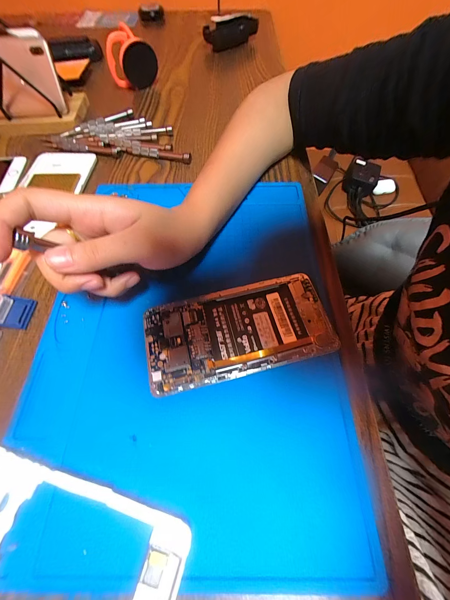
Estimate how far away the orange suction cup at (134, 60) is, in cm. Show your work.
Opposite edges: (122, 22), (123, 88)
Physical size parallel to the image plane: about 9.9 cm
Size in the image = sqrt((123 - 122)^2 + (88 - 22)^2) = 66 px
Focal length: about 250 px
Depth = focal length * physical size / size in the image = 250 * 9.9 / 66 = 37.5 cm
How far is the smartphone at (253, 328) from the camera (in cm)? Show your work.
Opposite edges: (146, 359), (327, 314)
Physical size parallel to the image plane: about 14.6 cm
Size in the image = sqrt((327 - 146)^2 + (359 - 314)^2) = 187 px
Depth = focal length * physical size / size in the image = 250 * 14.6 / 187 = 19.5 cm
